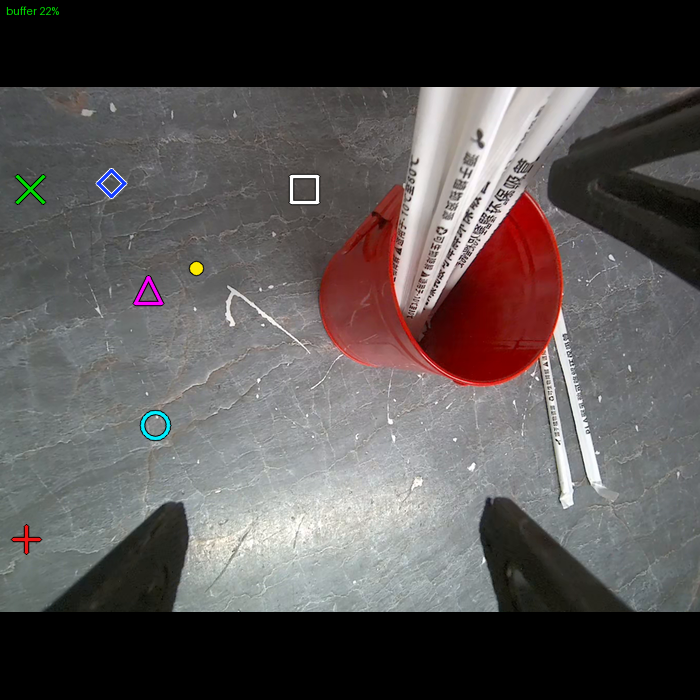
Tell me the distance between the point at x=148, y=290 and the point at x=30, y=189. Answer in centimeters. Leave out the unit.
8.1
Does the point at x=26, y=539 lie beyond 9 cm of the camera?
Yes.
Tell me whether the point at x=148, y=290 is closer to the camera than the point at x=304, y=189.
Yes.
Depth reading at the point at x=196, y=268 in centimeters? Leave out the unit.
22.0
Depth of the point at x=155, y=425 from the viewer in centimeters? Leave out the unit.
21.3
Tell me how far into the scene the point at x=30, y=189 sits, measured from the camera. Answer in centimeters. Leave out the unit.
18.8
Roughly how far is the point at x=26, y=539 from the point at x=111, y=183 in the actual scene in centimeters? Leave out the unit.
19.7
